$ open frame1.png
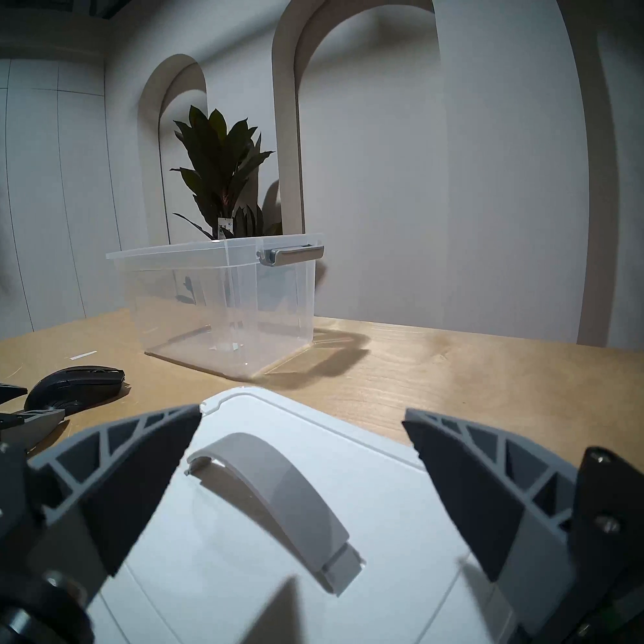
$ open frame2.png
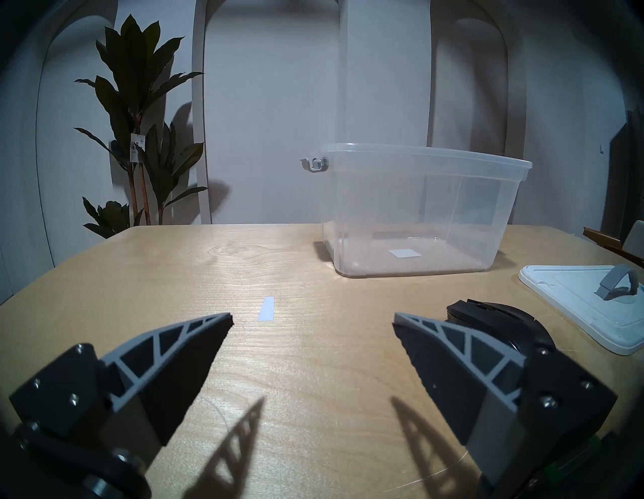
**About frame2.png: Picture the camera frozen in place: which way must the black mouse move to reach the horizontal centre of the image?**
left

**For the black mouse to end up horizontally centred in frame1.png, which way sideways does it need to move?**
right

